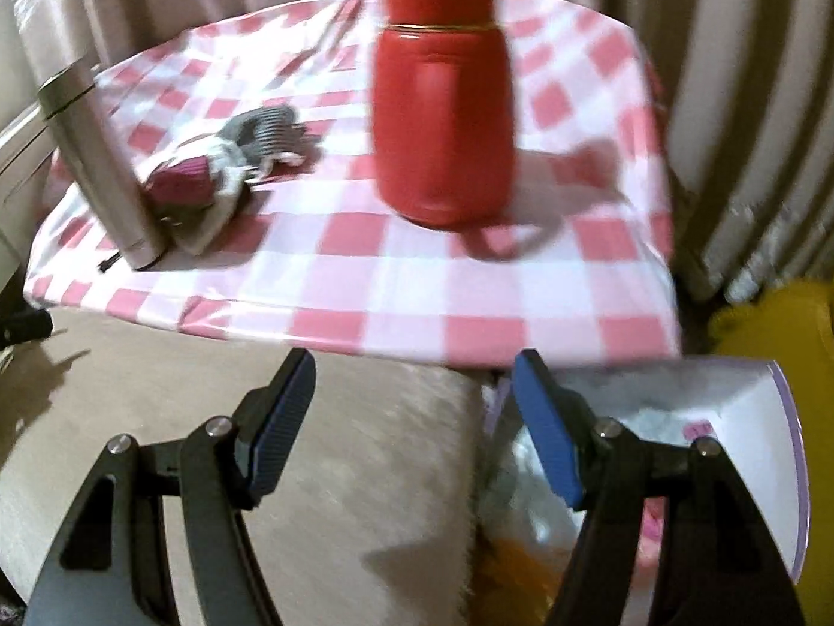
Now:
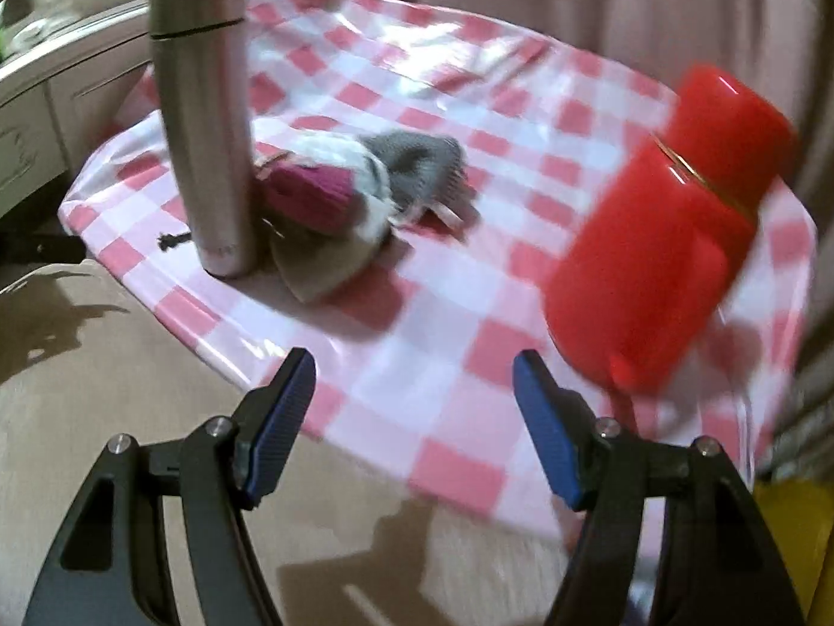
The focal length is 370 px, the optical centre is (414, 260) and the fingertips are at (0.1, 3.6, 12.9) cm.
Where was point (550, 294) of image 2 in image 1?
[380, 178]
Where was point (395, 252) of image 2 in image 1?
[258, 200]
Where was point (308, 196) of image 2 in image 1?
[176, 182]
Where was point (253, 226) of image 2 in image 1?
[156, 225]
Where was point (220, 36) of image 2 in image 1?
[85, 101]
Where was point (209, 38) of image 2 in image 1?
[78, 107]
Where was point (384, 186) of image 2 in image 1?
[239, 157]
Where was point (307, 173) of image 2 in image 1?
[173, 168]
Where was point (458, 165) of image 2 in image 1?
[292, 120]
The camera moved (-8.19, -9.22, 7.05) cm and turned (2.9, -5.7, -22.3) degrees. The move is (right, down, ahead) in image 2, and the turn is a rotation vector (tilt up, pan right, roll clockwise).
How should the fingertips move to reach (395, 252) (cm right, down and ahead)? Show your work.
Match in image 1: (258, 200)
Lens distortion: too large to triangulate
Depth ≈ 32.2 cm
Right of the camera = (x - centre x) × depth / focal length = (395 - 414) × 32.2 / 370 = -1.7 cm
Down from the camera = (y - centre y) × depth / focal length = (252 - 260) × 32.2 / 370 = -0.7 cm
From the fingertips = (right, down, depth) - fingertips = (-1.7, -0.7, 32.2) - (0.1, 3.6, 12.9) = (-1.8, -4.3, 19.3) cm
If I closed now, would that point be between the fingertips? no
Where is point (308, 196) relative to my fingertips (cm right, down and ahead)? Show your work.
Match in image 1: (176, 182)
Lens distortion: too large to triangulate
Depth ≈ 25.7 cm
Right of the camera ≈ -7.7 cm
Down from the camera ≈ -4.6 cm
From the fingertips = (right, down, depth) - fingertips = (-7.7, -4.6, 25.7) - (0.1, 3.6, 12.9) = (-7.8, -8.2, 12.8) cm
If I closed now, would that point be between the fingertips? no
